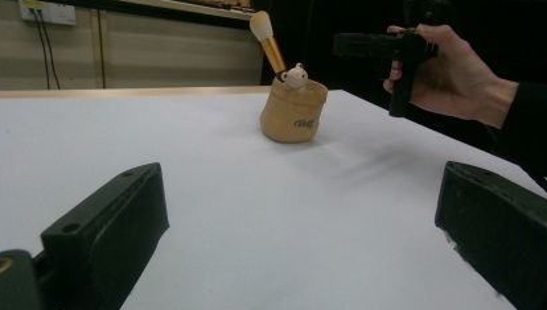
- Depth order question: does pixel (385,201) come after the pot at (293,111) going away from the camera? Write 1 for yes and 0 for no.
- 0
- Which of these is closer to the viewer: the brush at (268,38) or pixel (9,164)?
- I'd say pixel (9,164).
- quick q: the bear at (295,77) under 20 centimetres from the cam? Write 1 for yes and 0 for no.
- 0
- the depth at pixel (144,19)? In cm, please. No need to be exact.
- Roughly 137 centimetres from the viewpoint.
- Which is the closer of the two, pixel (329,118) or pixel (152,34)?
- Pixel (329,118) is the nearer one.
